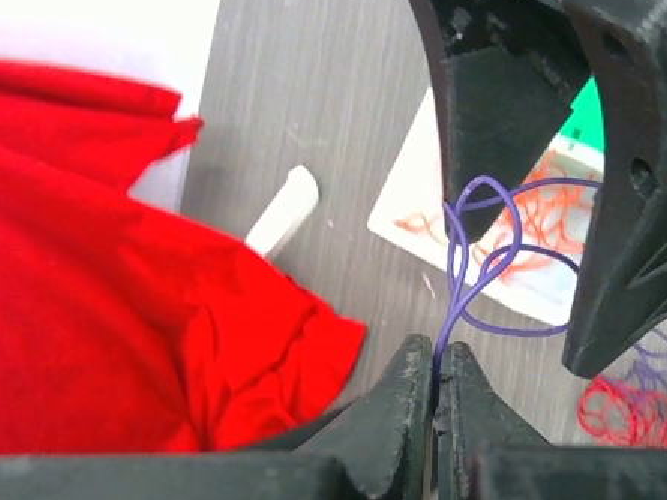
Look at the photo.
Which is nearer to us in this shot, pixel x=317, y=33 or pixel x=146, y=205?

pixel x=146, y=205

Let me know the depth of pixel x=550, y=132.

8.9in

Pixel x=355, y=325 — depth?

23.1in

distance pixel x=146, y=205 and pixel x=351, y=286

7.5in

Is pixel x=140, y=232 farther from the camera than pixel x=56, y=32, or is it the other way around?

pixel x=56, y=32

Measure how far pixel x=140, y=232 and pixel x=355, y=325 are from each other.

7.7in

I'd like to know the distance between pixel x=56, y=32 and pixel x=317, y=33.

9.5in

